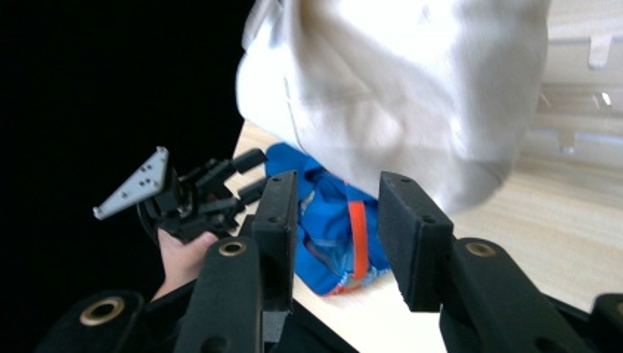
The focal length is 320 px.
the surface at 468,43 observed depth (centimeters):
12.0
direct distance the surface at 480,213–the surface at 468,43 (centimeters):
21.4
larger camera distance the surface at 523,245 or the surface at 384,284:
surface at 384,284
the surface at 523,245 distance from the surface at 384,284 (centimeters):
13.7
